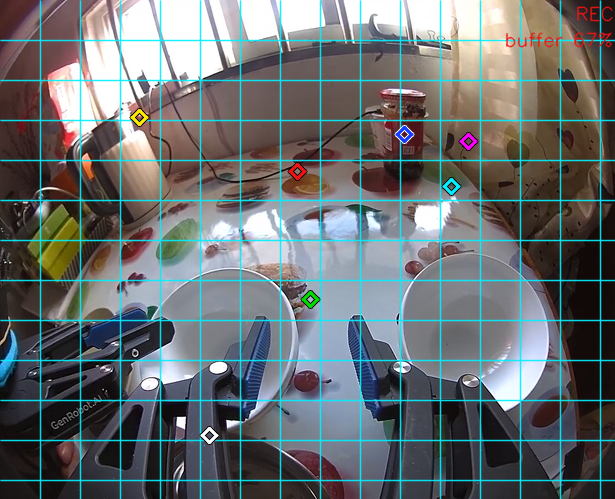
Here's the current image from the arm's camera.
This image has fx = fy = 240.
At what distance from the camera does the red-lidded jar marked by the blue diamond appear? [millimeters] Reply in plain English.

271 mm or so.

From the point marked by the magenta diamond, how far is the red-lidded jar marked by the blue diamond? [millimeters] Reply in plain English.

roughly 204 mm

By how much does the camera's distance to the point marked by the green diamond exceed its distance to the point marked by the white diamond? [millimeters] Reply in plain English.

171 mm.

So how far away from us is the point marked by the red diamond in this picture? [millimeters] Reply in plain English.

Somewhere near 397 mm.

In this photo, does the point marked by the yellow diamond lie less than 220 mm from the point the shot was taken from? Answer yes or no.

no

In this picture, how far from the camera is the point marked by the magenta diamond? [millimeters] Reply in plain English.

Roughly 338 mm.

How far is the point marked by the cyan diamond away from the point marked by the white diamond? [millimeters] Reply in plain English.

Just about 383 mm.

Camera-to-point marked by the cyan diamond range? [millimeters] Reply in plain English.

I'd say 296 mm.

